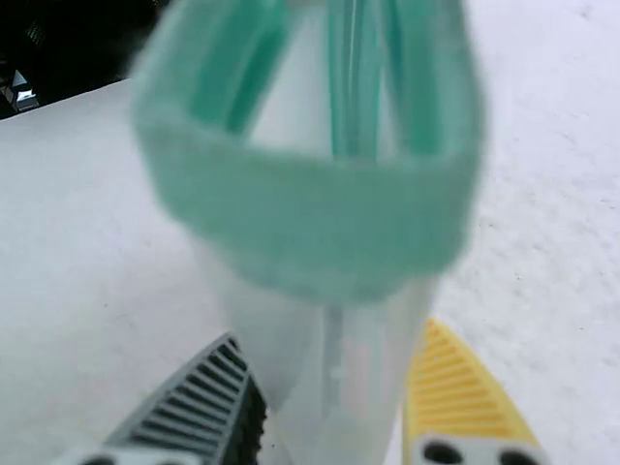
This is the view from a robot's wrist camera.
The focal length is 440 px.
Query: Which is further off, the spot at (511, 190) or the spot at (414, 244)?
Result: The spot at (511, 190) is further away.
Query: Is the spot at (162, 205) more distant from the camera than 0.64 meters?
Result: no
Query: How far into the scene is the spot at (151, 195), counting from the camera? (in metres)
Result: Roughly 0.321 meters from the viewpoint.
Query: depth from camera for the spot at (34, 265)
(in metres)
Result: Its depth is about 0.295 meters.
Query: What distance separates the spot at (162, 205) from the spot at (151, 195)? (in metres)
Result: It's about 0.017 meters.
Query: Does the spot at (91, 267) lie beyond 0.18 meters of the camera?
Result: yes
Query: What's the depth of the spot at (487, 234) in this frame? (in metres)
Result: Somewhere near 0.284 meters.
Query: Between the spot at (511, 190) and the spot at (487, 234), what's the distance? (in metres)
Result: Best guess: 0.046 meters.
